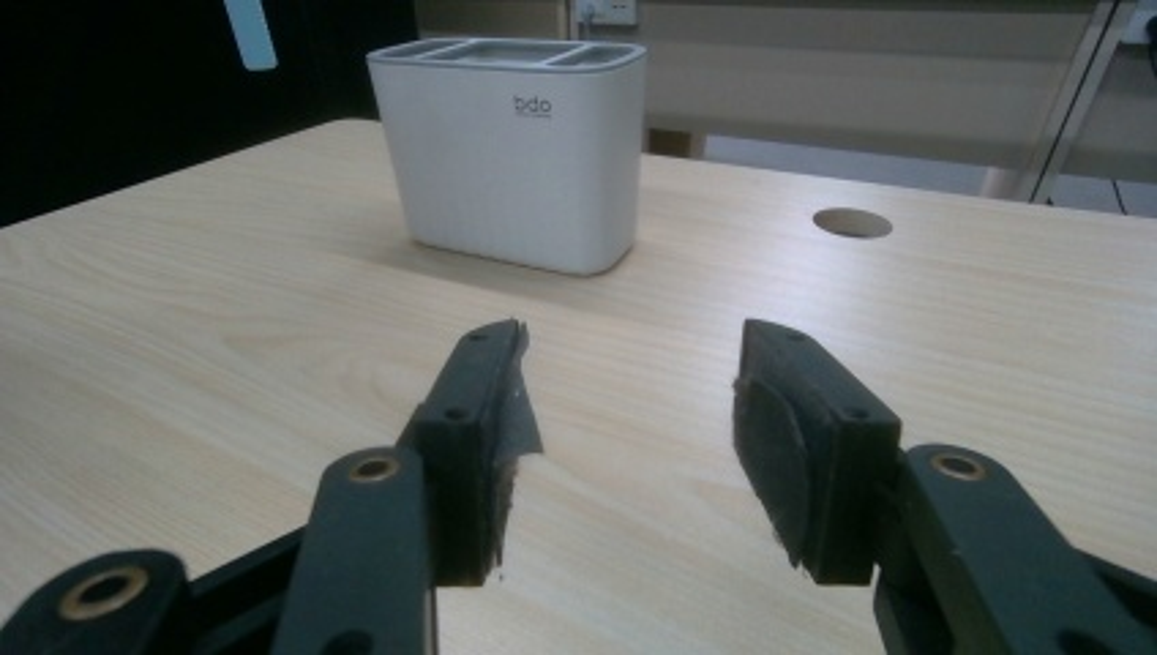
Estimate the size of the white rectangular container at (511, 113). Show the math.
Real size: about 14.5 cm
Edges: (390, 150), (641, 160)
Apparent size = sqrt((641 - 390)^2 + (160 - 150)^2) = 251 px
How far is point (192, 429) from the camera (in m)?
0.244
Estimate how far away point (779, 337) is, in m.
0.094
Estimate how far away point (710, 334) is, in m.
0.288
